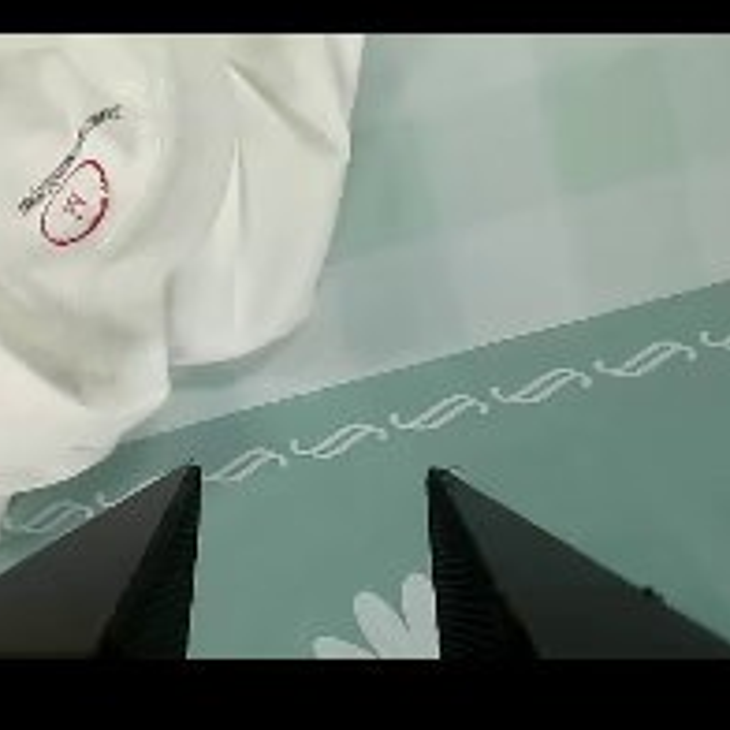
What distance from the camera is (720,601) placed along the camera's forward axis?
0.314m

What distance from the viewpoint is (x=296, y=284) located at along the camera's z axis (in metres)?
0.289

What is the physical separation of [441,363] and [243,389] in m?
0.067

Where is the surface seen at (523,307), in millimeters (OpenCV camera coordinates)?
(52, -19, 300)

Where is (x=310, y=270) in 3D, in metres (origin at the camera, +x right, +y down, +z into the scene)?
(-0.018, -0.031, 0.291)

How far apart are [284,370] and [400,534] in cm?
6.9

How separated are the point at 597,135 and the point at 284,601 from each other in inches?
7.43

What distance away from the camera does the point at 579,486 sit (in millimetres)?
308

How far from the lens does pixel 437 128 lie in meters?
0.288

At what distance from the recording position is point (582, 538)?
0.311 meters

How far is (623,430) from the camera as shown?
1.004 feet

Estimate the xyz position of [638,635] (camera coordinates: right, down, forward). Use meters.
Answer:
(0.023, 0.022, 0.076)

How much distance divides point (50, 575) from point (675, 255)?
25.6 centimetres

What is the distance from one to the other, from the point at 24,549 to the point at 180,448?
0.223 feet

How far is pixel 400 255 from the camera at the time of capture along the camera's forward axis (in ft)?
0.970

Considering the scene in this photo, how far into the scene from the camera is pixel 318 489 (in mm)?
307

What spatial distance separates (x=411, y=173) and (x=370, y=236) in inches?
0.95

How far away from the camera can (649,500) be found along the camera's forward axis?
1.016ft
